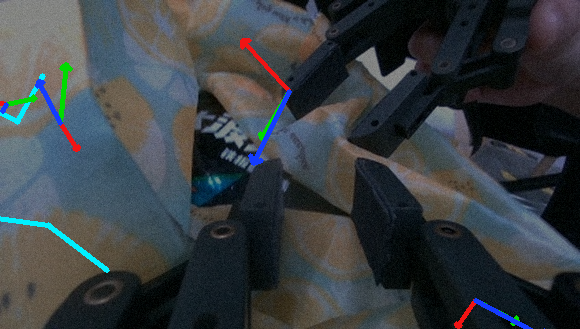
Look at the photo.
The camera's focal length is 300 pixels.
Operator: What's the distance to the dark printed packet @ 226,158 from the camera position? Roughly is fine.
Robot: 12 centimeters
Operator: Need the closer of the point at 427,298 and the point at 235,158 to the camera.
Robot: the point at 427,298
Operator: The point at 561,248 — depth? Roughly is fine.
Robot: 9 centimeters
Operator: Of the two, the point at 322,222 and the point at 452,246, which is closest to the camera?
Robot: the point at 452,246
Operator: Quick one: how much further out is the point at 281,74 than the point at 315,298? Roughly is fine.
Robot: 10 centimeters
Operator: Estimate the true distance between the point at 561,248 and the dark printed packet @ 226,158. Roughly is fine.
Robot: 12 centimeters
